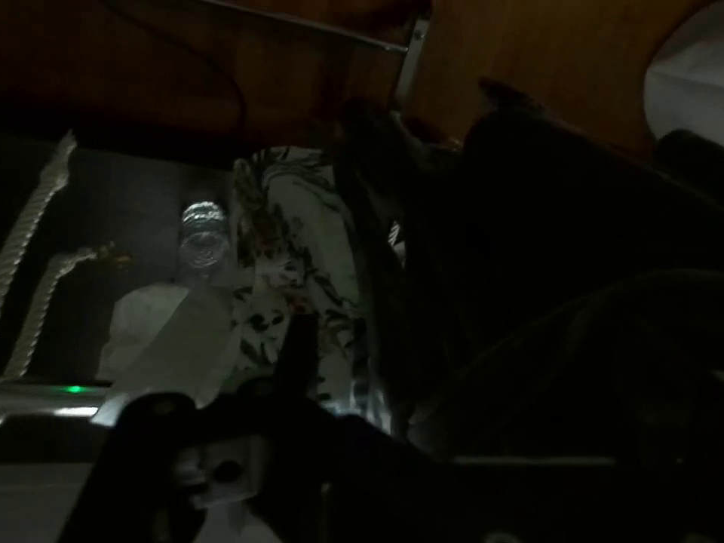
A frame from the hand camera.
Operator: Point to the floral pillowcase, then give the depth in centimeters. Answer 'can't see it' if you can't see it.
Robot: <335, 226>, 56.8 cm
